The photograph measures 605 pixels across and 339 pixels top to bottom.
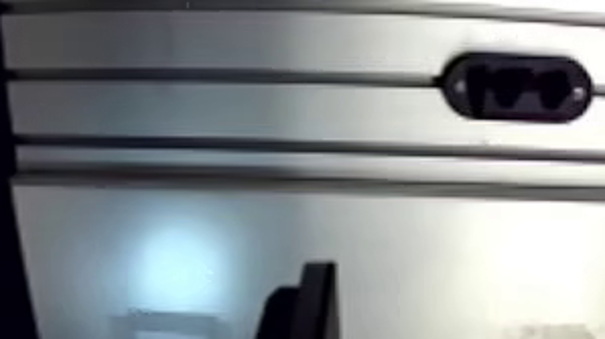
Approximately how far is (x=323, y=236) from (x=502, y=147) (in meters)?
0.143

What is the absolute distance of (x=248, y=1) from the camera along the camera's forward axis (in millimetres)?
513

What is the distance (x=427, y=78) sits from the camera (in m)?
0.526

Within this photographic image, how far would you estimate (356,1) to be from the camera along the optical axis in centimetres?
51.0

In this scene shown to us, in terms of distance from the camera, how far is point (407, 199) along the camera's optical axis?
54.2 centimetres

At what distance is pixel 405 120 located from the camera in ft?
1.752

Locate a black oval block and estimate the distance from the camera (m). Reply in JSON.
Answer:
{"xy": [514, 88], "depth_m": 0.501}

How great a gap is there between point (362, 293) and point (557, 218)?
0.153 m

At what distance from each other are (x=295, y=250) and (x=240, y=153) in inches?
3.17

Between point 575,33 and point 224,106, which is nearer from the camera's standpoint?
point 575,33

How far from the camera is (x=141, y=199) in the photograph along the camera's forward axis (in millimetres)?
555

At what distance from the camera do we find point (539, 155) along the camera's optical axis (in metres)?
0.539

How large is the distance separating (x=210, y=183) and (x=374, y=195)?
4.59 inches

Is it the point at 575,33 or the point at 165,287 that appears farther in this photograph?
the point at 165,287

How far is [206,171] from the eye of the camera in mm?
558

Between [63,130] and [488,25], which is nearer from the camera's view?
[488,25]

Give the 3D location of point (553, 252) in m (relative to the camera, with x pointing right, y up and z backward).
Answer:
(0.183, -0.061, -0.550)

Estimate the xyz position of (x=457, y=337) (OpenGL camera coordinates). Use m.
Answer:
(0.118, -0.130, -0.582)
